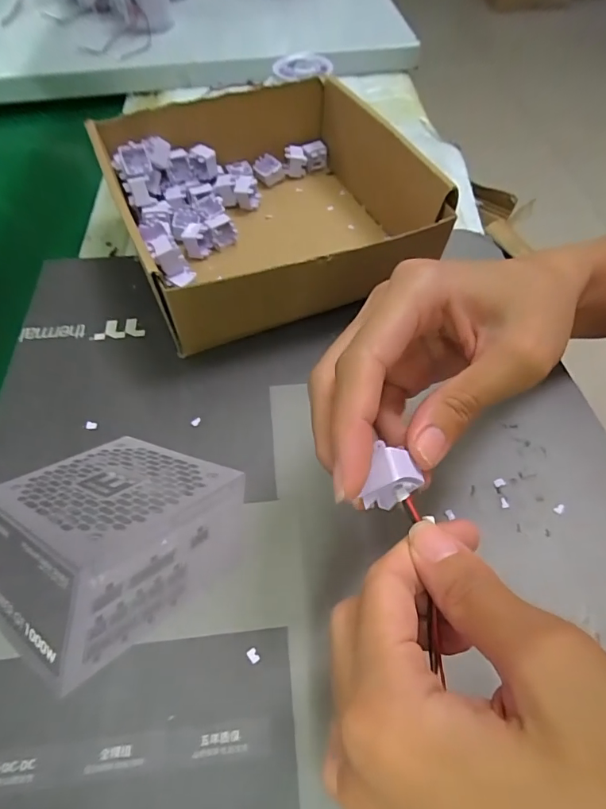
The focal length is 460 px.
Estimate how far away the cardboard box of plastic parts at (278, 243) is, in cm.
34.9
